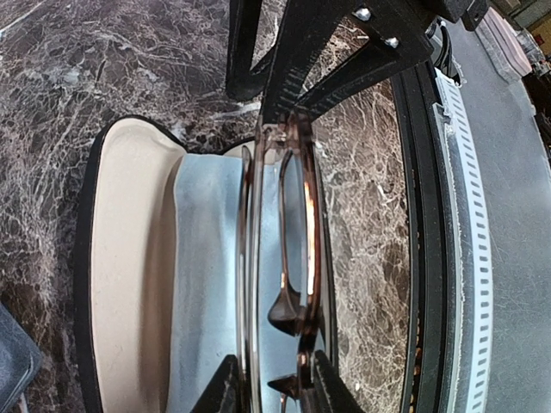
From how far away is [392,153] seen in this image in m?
0.215

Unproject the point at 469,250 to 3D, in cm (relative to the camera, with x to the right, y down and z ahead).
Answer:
(18.0, 3.8, 22.0)

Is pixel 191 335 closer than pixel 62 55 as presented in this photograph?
Yes

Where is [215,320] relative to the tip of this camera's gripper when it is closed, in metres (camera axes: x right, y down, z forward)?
(-0.024, -0.007, 0.023)

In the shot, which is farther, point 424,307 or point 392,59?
point 424,307

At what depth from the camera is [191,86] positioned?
0.552ft

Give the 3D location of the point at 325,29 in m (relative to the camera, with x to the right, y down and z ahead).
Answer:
(0.018, -0.055, 0.079)

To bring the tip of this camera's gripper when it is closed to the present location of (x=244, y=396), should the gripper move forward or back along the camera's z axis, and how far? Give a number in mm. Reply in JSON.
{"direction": "back", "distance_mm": 21}

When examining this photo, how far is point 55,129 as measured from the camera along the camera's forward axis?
13.1cm

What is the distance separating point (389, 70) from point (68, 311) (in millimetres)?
179

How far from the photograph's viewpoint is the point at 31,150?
123 millimetres

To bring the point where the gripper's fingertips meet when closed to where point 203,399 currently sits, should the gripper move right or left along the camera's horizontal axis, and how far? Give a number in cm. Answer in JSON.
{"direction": "left", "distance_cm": 1.9}

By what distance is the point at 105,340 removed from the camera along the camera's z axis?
9.0 centimetres

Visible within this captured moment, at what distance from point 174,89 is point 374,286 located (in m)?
0.176

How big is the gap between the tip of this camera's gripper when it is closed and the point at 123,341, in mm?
58

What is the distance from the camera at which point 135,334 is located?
0.102 metres

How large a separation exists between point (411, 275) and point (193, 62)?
0.689ft

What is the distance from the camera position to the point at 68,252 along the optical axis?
12.0 centimetres

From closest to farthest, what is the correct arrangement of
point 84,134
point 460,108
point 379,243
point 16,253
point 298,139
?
point 298,139 < point 16,253 < point 84,134 < point 379,243 < point 460,108

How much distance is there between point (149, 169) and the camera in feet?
0.396

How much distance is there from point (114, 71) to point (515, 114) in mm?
601

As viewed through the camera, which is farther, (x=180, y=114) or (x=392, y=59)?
(x=180, y=114)

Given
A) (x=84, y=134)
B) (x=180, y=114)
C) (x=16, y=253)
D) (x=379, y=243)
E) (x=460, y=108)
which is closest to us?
(x=16, y=253)

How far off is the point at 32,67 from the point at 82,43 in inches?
1.48

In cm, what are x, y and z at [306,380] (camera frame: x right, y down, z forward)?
(1.1, 4.8, 7.3)

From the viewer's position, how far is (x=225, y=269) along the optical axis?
0.402 ft

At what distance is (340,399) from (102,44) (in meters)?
0.222
